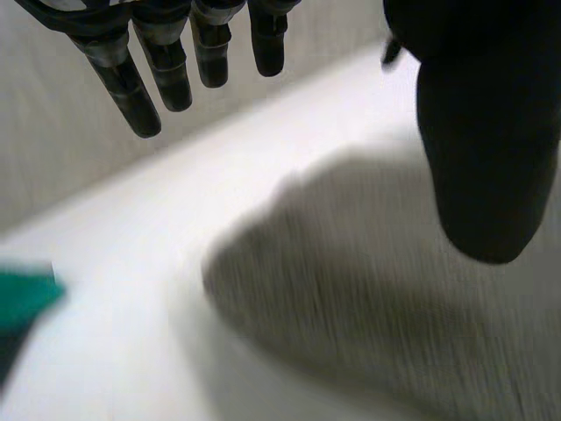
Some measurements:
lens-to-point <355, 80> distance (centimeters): 70
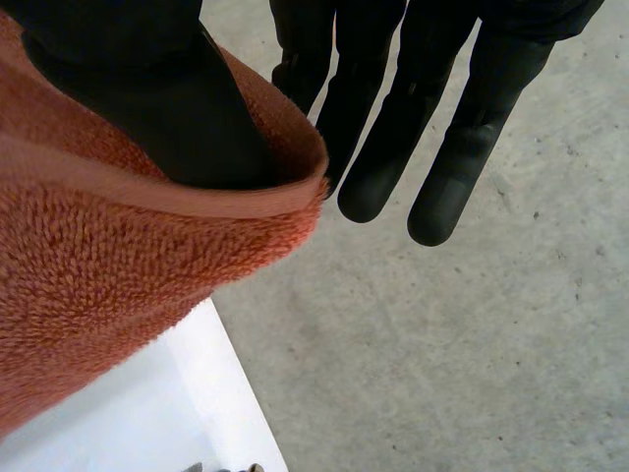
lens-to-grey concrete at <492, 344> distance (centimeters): 65
